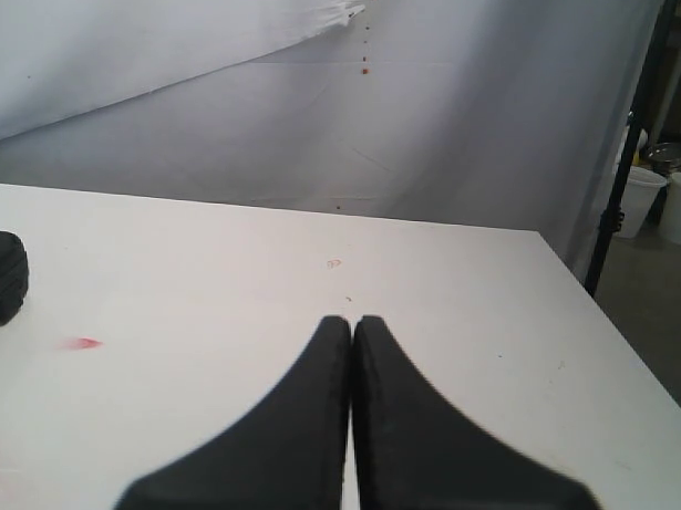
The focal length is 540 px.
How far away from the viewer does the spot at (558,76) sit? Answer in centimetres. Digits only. 91.9
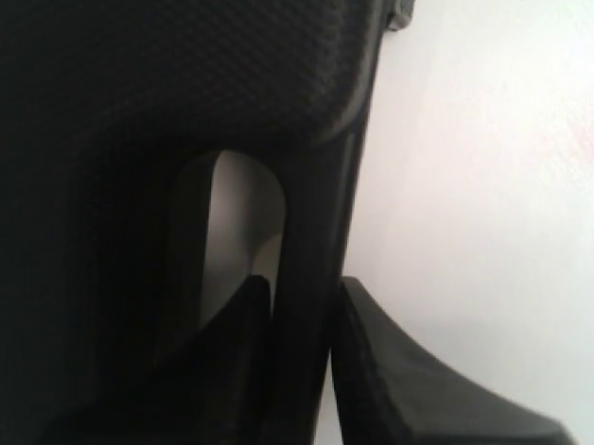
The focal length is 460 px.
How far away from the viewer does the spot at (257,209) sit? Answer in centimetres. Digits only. 13.2
